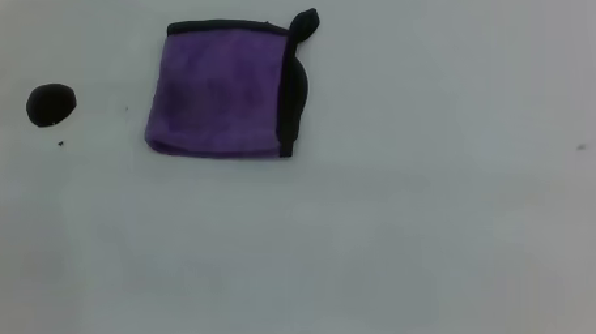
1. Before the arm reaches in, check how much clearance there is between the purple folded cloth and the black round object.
Approx. 6.1 cm
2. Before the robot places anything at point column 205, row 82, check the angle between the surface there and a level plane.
Approx. 5°
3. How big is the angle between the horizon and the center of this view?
Approx. 57°
